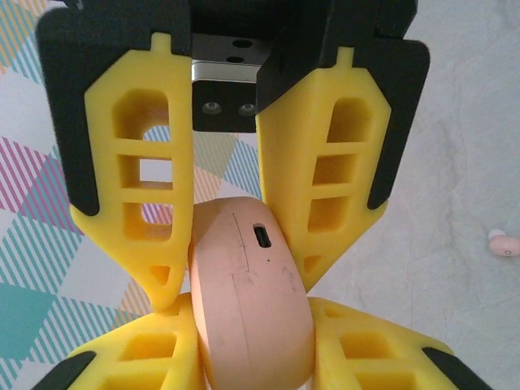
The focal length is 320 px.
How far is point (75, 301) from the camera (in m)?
0.46
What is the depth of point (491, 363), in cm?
24.3
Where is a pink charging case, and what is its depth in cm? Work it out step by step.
Location: (250, 284)
Opposite edges: (191, 298), (303, 290)
Size in the image = sqrt((303 - 191)**2 + (298 - 290)**2) = 112 px
Actual size ~ 2.5 cm
Depth = focal length * actual size / size in the image = 320 * 2.5 / 112 = 7.1 cm
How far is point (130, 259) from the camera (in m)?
0.07
